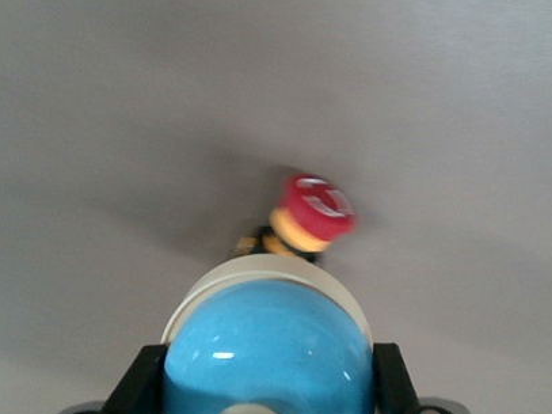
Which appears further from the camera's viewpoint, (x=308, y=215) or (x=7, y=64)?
(x=7, y=64)

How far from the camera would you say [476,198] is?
26.2 cm

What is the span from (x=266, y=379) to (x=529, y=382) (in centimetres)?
23.8

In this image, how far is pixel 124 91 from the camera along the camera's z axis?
263 mm

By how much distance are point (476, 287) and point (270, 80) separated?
156mm

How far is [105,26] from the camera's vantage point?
0.252 m

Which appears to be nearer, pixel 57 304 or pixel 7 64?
pixel 7 64

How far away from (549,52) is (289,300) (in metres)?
0.181

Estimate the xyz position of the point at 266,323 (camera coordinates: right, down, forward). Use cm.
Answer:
(-0.2, 2.9, 13.2)

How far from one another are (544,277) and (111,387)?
0.266 metres

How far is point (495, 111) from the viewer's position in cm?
24.4

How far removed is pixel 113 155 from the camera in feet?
0.912

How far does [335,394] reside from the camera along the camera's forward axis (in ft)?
0.425

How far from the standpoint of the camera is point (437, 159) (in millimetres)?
257

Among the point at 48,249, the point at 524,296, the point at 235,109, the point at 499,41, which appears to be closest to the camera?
the point at 499,41

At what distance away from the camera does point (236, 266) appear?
0.511ft

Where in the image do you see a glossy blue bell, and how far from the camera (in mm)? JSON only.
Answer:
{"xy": [270, 383], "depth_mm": 127}

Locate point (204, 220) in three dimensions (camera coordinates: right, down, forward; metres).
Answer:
(-0.038, 0.007, 0.287)
